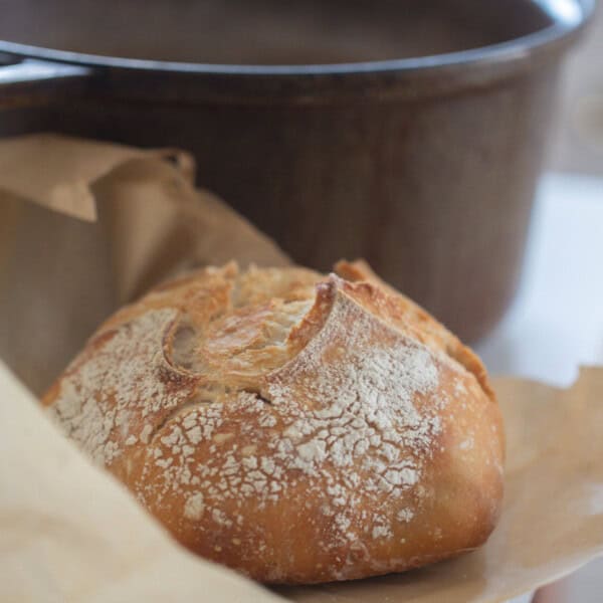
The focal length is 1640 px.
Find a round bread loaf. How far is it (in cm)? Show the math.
Location: (293, 423)
Edge pixels: (68, 367), (498, 471)
Size in pixels = √((498 − 68)² + (471 − 367)²) = 442 px
Physical size ≈ 19.0 cm
Depth = focal length × physical size ÷ size in pixels = 1640 × 19.0 ÷ 442 = 70.5 cm
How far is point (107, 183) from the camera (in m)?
0.900
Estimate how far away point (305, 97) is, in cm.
83.2
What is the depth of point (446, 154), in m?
0.892
